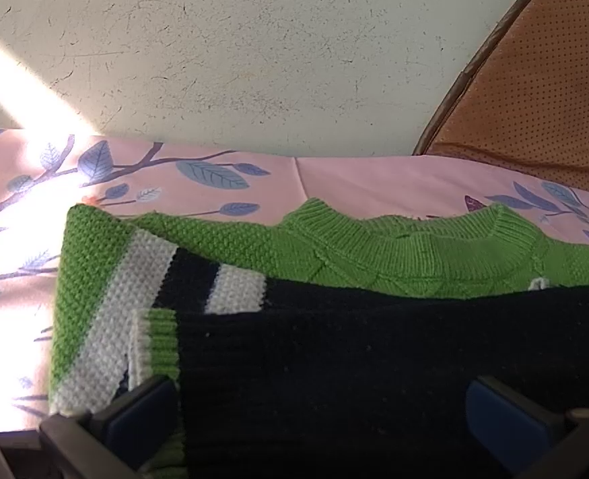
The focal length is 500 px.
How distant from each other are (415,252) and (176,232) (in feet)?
0.396

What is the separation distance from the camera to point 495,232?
0.288 metres

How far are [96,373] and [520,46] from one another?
0.380 meters

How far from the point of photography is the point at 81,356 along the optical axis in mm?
158

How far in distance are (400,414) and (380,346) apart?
0.037 m

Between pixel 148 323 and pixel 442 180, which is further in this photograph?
pixel 442 180

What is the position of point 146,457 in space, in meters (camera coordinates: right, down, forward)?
(-0.037, 0.052, 0.111)

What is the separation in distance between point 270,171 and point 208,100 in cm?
7.0

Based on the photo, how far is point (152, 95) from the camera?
0.341 m

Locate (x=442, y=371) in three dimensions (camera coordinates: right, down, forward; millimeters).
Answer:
(53, 47, 170)

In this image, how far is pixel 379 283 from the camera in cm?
24.2

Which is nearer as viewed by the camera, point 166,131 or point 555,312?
point 555,312

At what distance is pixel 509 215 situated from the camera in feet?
0.955

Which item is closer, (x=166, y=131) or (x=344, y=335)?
(x=344, y=335)

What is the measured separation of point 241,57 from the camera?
34.0 centimetres

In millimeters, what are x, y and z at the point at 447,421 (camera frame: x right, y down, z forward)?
(48, 57, 146)

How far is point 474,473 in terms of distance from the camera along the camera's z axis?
0.430 ft

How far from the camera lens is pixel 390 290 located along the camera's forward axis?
0.239 m

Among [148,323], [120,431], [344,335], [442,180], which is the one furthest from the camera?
[442,180]

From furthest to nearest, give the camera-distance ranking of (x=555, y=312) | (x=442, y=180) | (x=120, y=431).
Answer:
(x=442, y=180) > (x=555, y=312) > (x=120, y=431)

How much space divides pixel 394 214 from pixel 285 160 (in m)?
0.107

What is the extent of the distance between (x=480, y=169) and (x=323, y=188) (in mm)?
145

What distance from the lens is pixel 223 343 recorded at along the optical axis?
0.167m
